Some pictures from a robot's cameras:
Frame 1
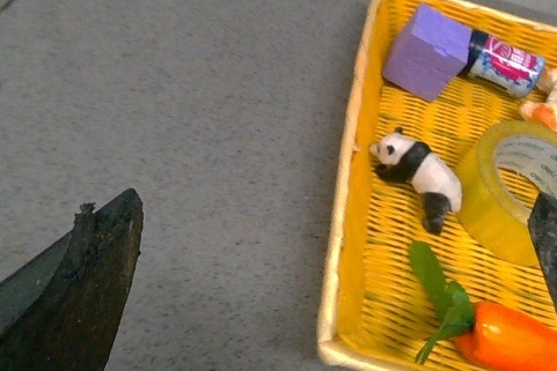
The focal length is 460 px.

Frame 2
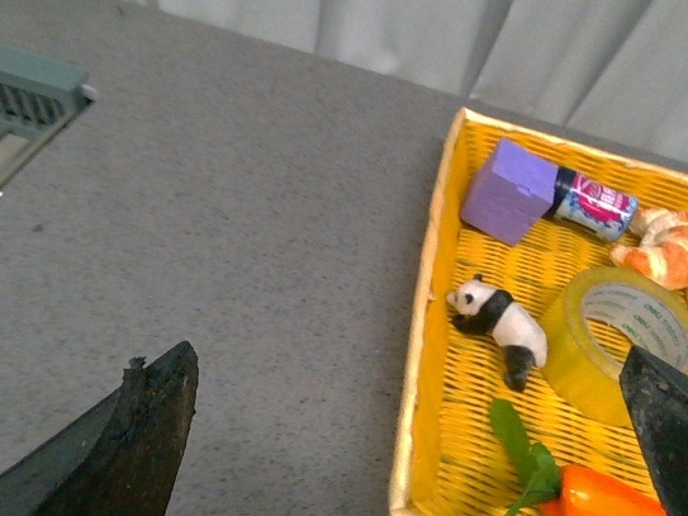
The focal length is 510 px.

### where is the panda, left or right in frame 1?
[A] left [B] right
[B]

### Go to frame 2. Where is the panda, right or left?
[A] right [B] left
[A]

